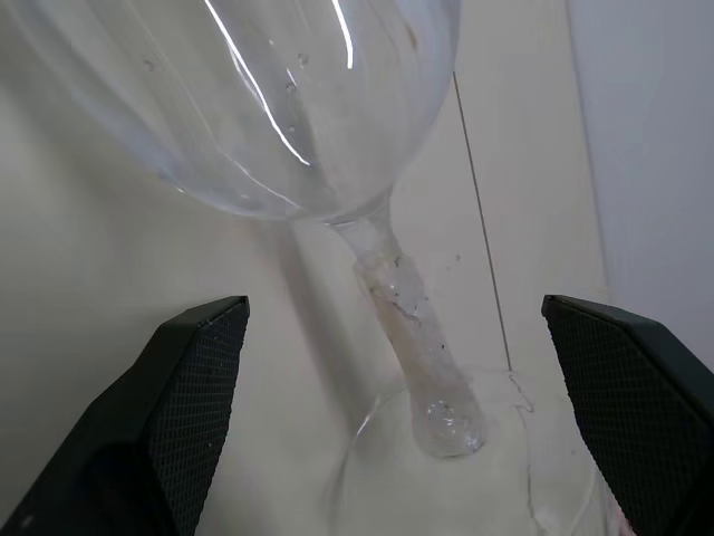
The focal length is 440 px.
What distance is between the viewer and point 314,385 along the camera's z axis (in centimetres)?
14.2

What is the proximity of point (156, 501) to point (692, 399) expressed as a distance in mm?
75

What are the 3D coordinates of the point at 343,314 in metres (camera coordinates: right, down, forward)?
(-0.003, 0.015, 0.150)

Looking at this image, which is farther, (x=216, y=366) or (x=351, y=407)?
(x=351, y=407)

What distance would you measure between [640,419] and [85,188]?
108mm

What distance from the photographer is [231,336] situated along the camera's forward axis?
91 mm

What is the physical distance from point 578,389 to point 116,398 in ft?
0.27

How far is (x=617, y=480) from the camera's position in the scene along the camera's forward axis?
7.5 cm

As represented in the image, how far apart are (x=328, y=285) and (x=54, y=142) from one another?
8.4 centimetres

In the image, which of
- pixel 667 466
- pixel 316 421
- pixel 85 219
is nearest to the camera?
pixel 667 466

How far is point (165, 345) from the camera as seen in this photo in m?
0.07

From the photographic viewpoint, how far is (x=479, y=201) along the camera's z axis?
23.4 centimetres

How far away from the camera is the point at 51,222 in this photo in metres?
0.08

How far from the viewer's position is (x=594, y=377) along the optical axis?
81 millimetres

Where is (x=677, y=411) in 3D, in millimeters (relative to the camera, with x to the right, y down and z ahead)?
(45, 20, 61)

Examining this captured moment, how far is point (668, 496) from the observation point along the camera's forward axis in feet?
0.21

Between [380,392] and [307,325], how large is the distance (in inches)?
1.68

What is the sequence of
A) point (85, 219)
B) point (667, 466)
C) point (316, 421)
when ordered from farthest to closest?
point (316, 421) > point (85, 219) > point (667, 466)

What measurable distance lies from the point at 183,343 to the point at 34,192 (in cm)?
4.4

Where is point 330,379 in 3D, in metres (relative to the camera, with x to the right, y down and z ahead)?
(-0.007, 0.037, 0.147)

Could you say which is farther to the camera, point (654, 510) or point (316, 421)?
point (316, 421)

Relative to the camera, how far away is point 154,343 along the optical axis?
73 mm
